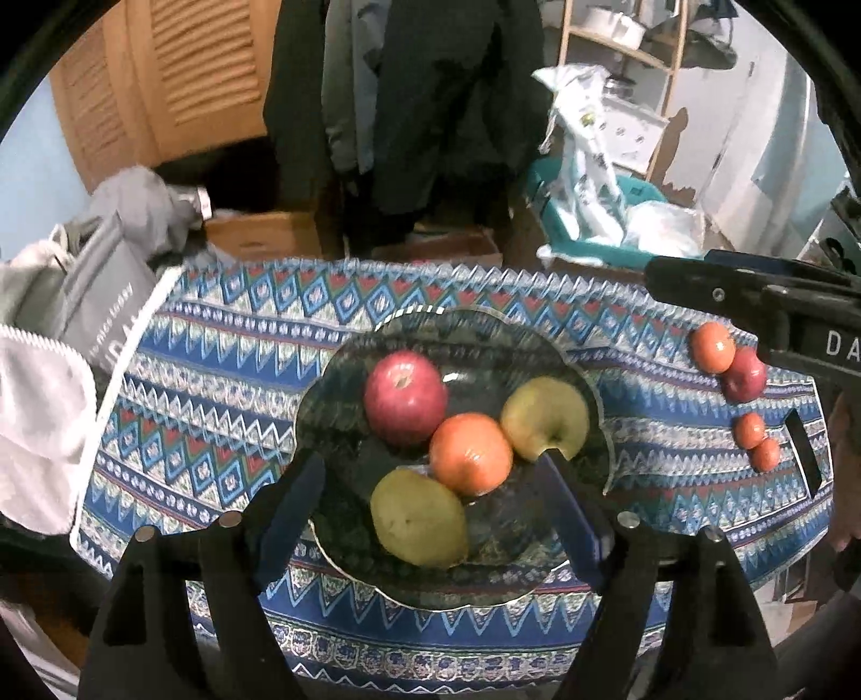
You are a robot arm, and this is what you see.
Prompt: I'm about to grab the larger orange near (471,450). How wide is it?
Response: roughly 60 millimetres

